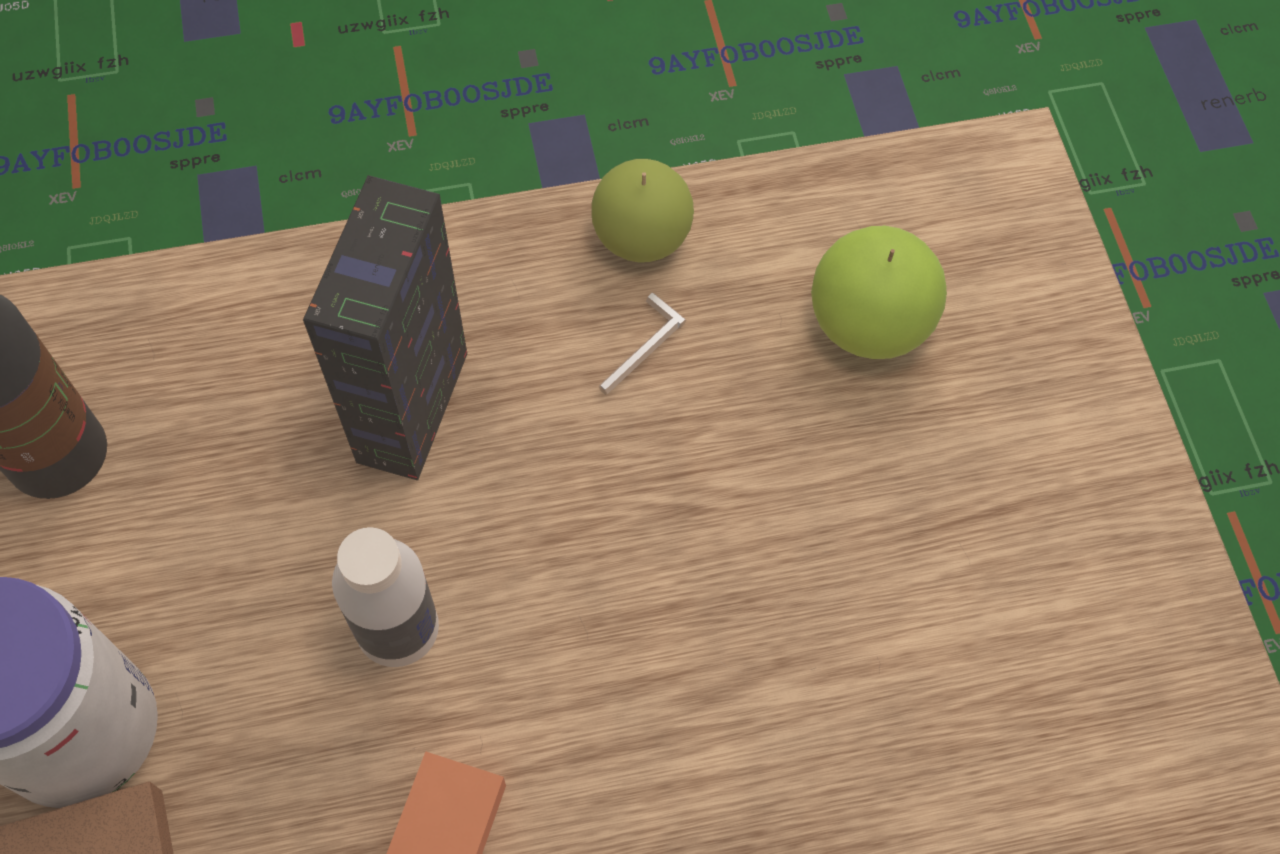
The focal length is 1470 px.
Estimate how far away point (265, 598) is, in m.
0.834
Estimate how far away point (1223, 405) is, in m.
1.614
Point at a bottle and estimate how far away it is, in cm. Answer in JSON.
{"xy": [385, 598], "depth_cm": 73.7}
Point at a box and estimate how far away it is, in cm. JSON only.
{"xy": [389, 326], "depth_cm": 72.3}
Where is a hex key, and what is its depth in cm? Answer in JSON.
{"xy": [648, 345], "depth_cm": 90.2}
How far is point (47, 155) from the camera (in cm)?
171.6
